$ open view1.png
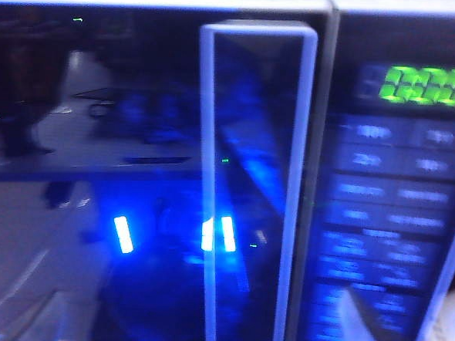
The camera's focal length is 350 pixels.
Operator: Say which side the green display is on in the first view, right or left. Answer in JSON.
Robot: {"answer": "right"}
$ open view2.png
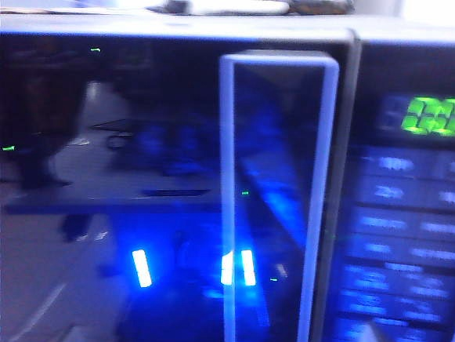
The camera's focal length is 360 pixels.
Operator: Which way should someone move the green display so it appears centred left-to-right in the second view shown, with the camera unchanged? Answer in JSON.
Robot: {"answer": "left"}
